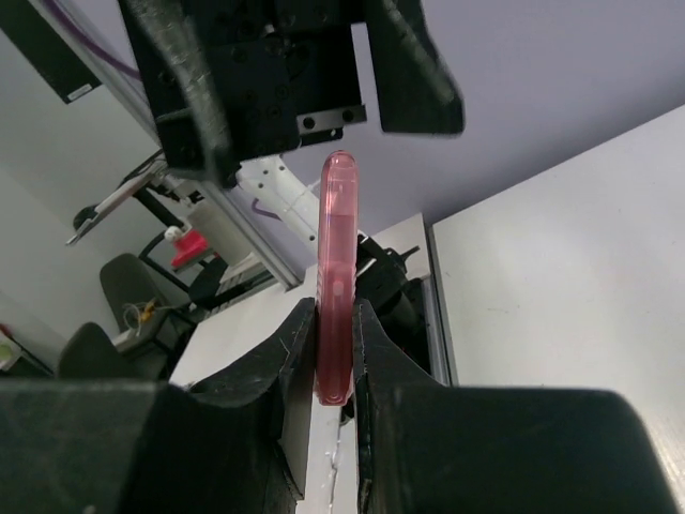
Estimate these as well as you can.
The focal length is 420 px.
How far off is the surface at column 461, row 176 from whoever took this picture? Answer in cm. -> 75.2
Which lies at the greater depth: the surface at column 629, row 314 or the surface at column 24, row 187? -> surface at column 24, row 187
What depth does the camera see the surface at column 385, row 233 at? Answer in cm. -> 81.5
